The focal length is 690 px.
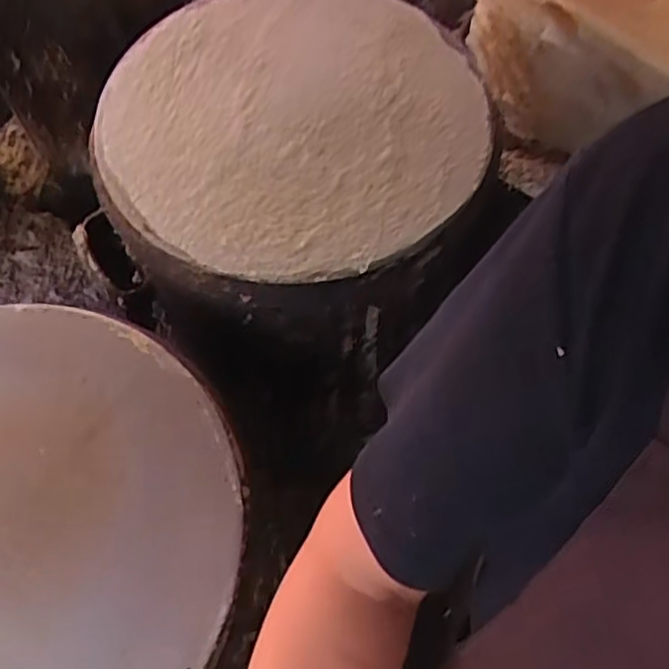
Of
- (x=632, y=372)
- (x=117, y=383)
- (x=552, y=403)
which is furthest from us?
(x=117, y=383)

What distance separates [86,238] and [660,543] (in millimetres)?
637

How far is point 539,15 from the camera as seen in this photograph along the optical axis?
0.752 m

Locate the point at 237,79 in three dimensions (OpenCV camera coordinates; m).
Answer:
(-0.095, -0.248, 0.677)

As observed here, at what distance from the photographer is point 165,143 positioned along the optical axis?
63.3cm

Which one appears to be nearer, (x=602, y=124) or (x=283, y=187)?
(x=283, y=187)

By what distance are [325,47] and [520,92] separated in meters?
0.296

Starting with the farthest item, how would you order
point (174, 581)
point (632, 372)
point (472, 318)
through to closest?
point (174, 581) > point (472, 318) > point (632, 372)

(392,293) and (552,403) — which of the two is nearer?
(552,403)

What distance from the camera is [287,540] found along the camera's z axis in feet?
3.309

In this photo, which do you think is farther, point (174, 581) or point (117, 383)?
point (117, 383)

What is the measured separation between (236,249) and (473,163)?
0.233 meters

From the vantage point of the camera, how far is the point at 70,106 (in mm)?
1044

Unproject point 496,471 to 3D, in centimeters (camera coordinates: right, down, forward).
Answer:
(6.9, 5.8, 29.5)

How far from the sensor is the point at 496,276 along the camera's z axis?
0.301 meters

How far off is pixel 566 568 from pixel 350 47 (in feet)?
1.852

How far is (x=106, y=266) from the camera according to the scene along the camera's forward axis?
2.615 ft

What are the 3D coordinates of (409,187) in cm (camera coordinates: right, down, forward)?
(6.7, -13.1, 62.6)

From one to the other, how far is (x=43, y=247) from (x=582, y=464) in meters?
1.057

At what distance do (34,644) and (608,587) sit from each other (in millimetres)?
394

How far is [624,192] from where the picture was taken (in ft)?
0.791

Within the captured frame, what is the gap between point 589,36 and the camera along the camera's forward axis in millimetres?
736

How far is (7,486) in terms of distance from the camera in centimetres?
52.3
